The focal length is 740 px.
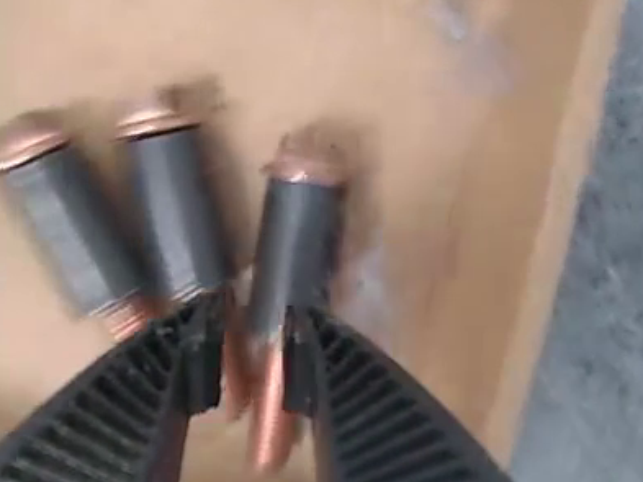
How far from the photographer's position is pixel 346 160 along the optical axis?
0.185m

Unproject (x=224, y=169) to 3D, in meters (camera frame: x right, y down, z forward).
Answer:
(-0.024, -0.018, 0.180)

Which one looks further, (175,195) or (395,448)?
(175,195)

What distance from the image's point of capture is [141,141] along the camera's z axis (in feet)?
0.533

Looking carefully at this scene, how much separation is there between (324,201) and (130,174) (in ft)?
0.147

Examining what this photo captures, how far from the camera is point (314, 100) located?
0.601ft

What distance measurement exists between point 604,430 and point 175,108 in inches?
5.06

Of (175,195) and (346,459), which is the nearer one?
(346,459)

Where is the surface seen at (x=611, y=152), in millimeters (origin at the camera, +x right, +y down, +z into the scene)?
(73, -22, 189)

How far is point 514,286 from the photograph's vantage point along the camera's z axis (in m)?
0.156

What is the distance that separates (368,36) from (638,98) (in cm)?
7.1

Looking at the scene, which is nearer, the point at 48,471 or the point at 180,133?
the point at 48,471

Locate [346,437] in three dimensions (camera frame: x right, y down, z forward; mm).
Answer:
(3, 26, 101)

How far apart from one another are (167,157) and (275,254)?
3.3 cm

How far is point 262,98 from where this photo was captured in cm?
18.1

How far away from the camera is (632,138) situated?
0.190 m

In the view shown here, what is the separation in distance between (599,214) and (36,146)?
134 mm

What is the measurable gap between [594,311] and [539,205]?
44mm

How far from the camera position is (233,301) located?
17.9cm

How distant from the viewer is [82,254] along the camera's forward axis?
0.528ft

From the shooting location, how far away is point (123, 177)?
175mm
